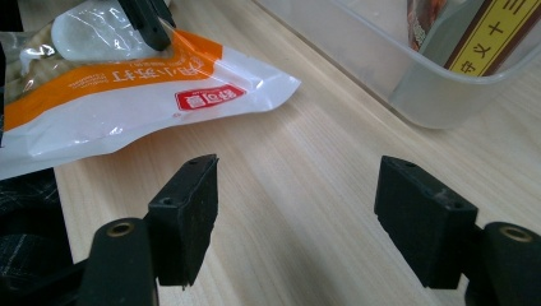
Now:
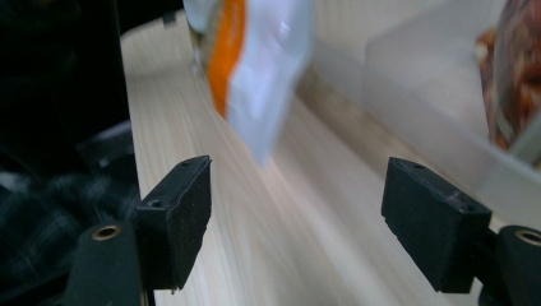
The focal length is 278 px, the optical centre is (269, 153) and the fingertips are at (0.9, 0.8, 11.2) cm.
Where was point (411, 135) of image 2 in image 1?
[338, 52]
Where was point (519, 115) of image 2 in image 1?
[431, 15]
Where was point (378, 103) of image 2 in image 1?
[306, 18]
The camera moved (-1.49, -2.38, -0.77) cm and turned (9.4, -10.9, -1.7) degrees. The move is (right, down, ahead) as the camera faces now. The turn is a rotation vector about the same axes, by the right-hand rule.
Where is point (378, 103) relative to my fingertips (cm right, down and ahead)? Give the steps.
Same point in image 1: (306, 18)
Lens distortion: small
Without the rotation = (306, 18) rotated by (-9.4, 10.9, 1.7) degrees = (361, 68)
Shift in y = 68 - 103 = -35 px
Pixels from centre = 68 - 153 = -85 px
Depth = (focal length * move down - pixels from centre * move ahead) / shift = (278 * (-2.38) - (-85) * (-0.77)) / (-35) = (-661.64 - 65.45) / (-35) = -727.09 / (-35) = 20.8 cm
Right of the camera = (x - centre x) * depth / focal length = (378 - 269) * 20.8 / 278 = 8.2 cm
Down from the camera = (y - centre y) * depth / focal length = (103 - 153) * 20.8 / 278 = -3.7 cm
Offset = (right, down, depth) - fingertips = (8.2, -3.7, 20.8) - (0.9, 0.8, 11.2) = (7.3, -4.5, 9.6) cm
Would the fingertips close on that exact spot? no
